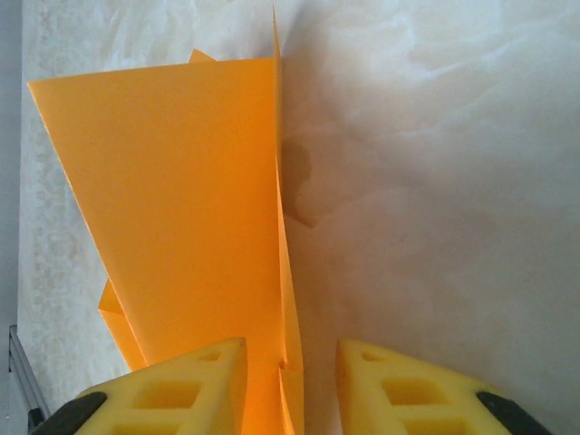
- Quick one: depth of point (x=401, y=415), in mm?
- 58 mm
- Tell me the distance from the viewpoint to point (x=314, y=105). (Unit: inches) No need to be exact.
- 4 in
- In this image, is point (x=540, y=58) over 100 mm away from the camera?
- No
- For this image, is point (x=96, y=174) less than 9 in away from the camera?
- Yes
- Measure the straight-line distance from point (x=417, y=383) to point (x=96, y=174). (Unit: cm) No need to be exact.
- 10 cm
